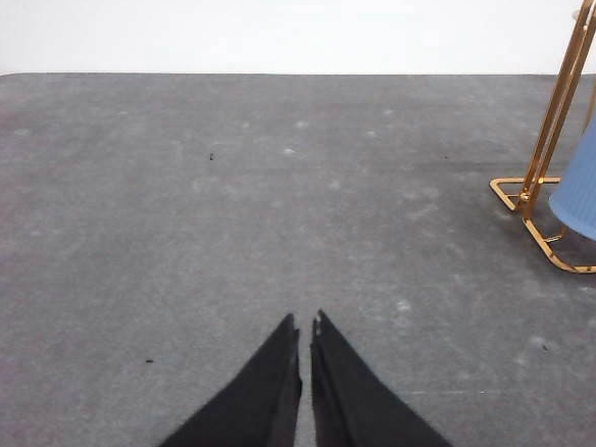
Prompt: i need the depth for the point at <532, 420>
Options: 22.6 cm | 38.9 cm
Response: 22.6 cm

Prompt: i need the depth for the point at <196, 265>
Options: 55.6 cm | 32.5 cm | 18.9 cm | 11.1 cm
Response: 32.5 cm

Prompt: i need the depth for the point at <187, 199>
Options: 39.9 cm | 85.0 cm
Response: 39.9 cm

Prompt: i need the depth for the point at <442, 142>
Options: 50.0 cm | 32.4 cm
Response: 50.0 cm

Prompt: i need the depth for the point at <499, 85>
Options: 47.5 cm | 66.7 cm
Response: 66.7 cm

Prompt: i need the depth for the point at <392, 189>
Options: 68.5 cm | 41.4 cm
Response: 41.4 cm

